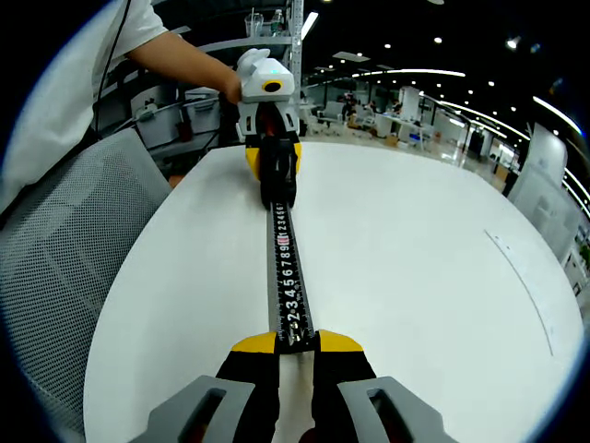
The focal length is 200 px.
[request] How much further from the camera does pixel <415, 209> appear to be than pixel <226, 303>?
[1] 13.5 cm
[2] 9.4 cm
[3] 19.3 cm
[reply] 1
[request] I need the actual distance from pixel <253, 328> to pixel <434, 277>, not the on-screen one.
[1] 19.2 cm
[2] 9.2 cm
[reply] 1
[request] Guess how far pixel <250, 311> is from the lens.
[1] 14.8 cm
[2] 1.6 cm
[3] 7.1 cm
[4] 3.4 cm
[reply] 1
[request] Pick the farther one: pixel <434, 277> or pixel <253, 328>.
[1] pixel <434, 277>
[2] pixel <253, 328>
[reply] 1
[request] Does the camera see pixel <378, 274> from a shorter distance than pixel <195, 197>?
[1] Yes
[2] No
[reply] 1
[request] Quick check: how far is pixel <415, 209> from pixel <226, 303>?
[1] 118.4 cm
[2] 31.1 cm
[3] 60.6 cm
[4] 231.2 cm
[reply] 2
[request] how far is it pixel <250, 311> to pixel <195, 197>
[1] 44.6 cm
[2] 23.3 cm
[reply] 2
